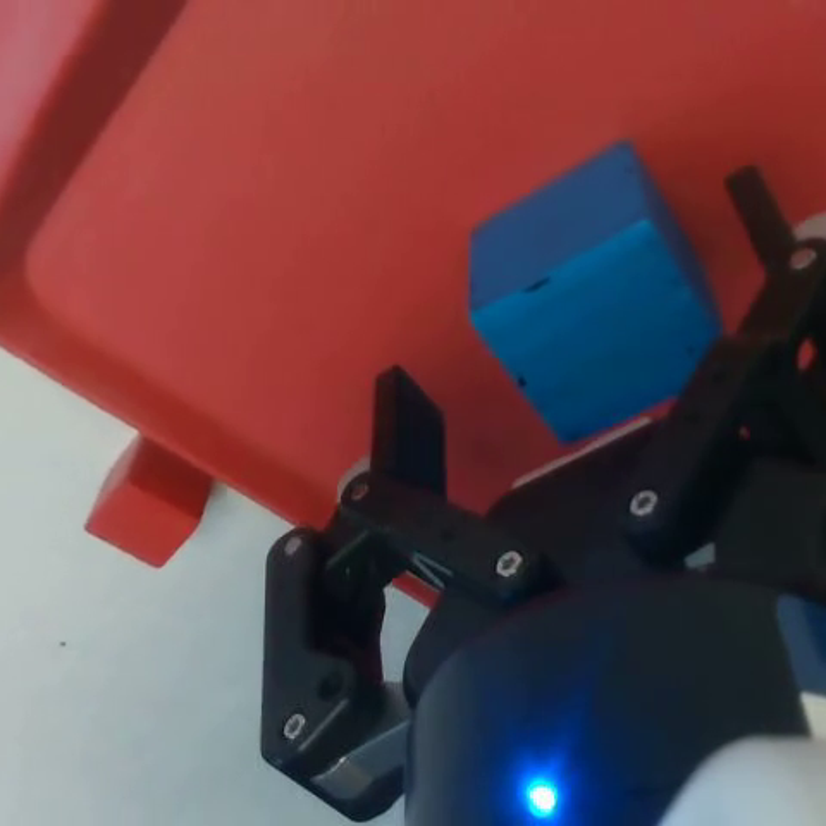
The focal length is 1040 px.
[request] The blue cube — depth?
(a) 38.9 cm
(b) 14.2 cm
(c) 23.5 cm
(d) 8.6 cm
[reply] c
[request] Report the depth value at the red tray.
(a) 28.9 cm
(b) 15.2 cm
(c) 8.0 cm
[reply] a
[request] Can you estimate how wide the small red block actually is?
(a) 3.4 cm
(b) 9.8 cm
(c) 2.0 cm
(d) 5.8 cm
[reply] a
